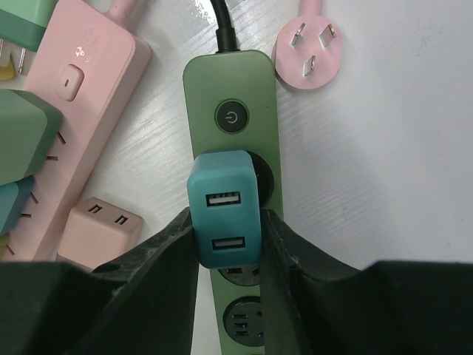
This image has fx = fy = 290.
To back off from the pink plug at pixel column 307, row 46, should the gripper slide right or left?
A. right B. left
B
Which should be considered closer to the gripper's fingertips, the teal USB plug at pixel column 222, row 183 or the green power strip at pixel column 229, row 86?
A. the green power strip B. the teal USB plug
B
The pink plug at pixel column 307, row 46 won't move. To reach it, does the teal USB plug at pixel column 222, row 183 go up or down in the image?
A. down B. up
B
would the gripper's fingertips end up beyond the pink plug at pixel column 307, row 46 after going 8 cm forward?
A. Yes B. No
A
